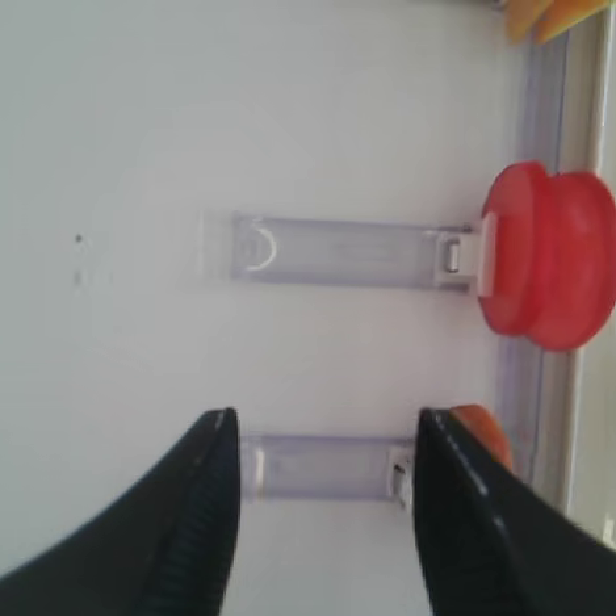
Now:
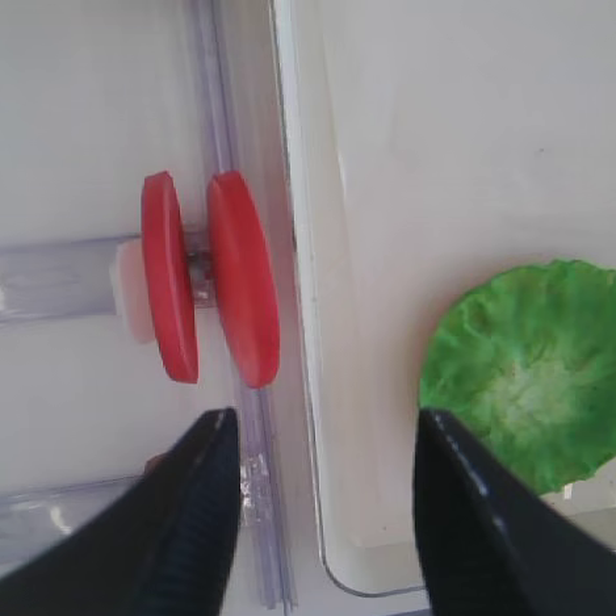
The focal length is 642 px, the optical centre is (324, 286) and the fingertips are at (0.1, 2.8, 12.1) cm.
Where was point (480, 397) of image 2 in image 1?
out of view
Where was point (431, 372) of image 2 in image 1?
out of view
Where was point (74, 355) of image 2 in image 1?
[385, 319]
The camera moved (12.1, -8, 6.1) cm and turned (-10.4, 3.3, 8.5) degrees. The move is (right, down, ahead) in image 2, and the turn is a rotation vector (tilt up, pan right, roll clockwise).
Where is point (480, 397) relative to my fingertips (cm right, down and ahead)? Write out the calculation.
Same point in image 1: out of view, so can't triangulate
Depth by eye ≈ 30.2 cm
Right of the camera = (x - centre x) · depth / focal length = (480 - 324) · 30.2 / 642 = 7.3 cm
Down from the camera = (y - centre y) · depth / focal length = (397 - 286) · 30.2 / 642 = 5.2 cm
Offset = (right, down, depth) - fingertips = (7.3, 5.2, 30.2) - (0.1, 2.8, 12.1) = (7.2, 2.4, 18.1) cm
Is that point where the fingertips would close? no
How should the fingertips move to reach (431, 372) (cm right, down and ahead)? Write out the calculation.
Same point in image 1: out of view, so can't triangulate
Depth by eye ≈ 29.4 cm
Right of the camera = (x - centre x) · depth / focal length = (431 - 324) · 29.4 / 642 = 4.9 cm
Down from the camera = (y - centre y) · depth / focal length = (372 - 286) · 29.4 / 642 = 3.9 cm
Offset = (right, down, depth) - fingertips = (4.9, 3.9, 29.4) - (0.1, 2.8, 12.1) = (4.8, 1.1, 17.3) cm
Is that point where the fingertips would close? no
